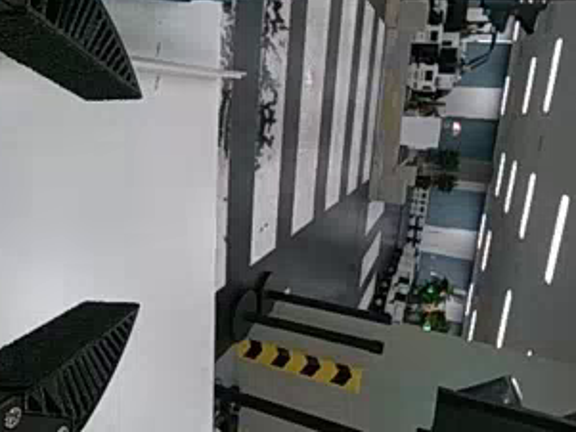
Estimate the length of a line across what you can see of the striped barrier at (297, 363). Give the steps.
Actual span: about 78.5 cm
Edge pixels: (238, 345), (360, 382)
Span in pixels = sqrt((360 - 238)^2 + (382 - 345)^2) = 127 px
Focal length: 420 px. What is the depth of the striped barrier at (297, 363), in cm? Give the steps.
Depth = focal length * actual span / span in pixels = 420 * 78.5 / 127 = 259.6 cm
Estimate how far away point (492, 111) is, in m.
12.662
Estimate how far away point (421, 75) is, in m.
8.454
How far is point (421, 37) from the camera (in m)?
8.308
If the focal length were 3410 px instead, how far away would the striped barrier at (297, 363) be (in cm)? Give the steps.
Depth = focal length * actual span / span in pixels = 3410 * 78.5 / 127 = 2107.8 cm
